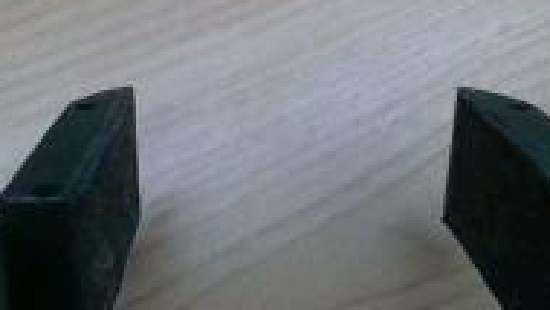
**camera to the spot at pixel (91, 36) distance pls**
roughly 128 millimeters

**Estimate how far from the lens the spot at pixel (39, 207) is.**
roughly 67 millimeters

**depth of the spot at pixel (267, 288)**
roughly 110 millimeters

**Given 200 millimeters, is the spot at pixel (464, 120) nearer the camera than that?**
yep

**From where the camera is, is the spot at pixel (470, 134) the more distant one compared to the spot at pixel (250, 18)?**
nope

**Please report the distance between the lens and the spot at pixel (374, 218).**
roughly 116 millimeters

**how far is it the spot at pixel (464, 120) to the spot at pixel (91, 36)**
roughly 78 millimeters

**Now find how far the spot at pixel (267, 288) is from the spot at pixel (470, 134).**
roughly 43 millimeters

